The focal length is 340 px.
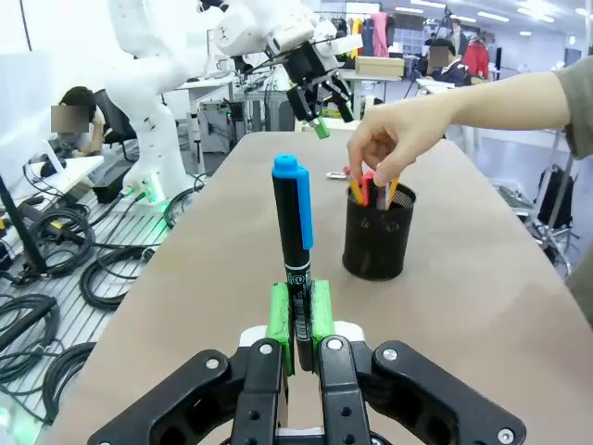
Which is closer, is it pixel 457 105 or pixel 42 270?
pixel 457 105

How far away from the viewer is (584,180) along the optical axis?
2757 mm

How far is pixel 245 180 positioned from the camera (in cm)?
65.1

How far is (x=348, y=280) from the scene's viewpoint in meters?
0.40

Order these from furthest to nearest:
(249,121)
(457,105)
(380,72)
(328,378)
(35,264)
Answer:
(249,121)
(380,72)
(35,264)
(457,105)
(328,378)

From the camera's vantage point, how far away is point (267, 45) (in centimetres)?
52.8

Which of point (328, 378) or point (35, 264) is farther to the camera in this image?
point (35, 264)

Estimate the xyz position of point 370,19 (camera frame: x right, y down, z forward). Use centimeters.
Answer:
(88.7, -256.6, 345.5)

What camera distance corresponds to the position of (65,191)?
0.84 m

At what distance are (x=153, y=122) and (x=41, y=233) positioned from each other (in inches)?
16.08

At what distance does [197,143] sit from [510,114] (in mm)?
3110

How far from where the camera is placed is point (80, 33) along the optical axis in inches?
46.29

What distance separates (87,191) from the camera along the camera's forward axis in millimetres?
957

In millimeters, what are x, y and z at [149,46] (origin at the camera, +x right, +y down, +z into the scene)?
(-369, -459, 696)

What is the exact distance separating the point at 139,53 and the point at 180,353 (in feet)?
2.45

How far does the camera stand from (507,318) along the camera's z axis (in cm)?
33.1

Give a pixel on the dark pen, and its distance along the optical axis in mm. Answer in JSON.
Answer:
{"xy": [293, 249], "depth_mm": 122}

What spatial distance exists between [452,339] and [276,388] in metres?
0.30

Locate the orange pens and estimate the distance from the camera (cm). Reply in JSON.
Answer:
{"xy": [357, 193], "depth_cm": 36.2}
